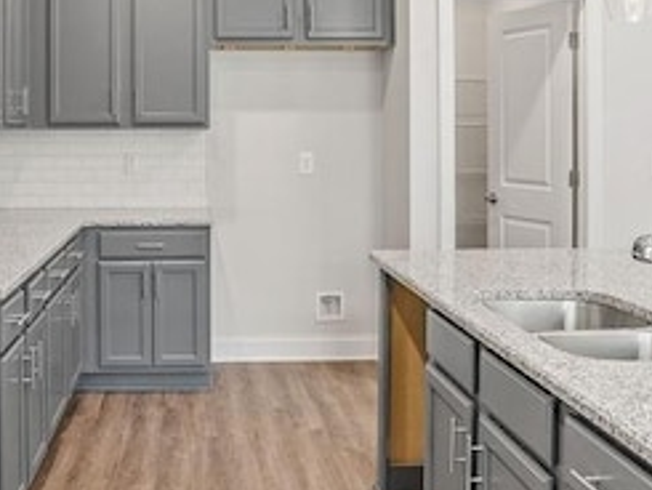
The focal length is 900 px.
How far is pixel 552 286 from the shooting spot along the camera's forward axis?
2.80 meters

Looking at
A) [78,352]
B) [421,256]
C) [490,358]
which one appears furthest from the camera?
[78,352]

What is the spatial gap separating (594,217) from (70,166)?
2.82m

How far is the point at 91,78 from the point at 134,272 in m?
1.08

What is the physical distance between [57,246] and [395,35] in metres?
2.22

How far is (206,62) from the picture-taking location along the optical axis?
4.72 meters

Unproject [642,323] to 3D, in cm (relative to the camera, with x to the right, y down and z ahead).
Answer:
(83, 19, 254)

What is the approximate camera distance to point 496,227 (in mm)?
5305

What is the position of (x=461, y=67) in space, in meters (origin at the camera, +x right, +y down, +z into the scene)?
(0.97, -1.30, 6.56)

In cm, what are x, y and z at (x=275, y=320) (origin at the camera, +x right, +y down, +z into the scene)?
(-31, 43, 533)

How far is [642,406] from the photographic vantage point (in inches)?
65.3

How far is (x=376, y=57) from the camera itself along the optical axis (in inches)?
203

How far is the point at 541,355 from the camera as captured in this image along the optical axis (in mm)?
1983

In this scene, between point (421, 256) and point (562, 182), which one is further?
point (562, 182)

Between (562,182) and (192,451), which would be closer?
(192,451)

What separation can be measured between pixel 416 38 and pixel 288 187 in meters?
1.19

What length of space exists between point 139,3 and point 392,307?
2.36 meters

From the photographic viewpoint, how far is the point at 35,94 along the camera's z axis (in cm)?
462

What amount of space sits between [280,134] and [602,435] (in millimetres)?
3657

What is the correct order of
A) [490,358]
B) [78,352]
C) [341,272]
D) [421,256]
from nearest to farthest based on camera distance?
[490,358]
[421,256]
[78,352]
[341,272]

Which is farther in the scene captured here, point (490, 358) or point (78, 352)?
point (78, 352)

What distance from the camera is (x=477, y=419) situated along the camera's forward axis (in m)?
2.36

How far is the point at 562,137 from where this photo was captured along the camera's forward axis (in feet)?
15.7
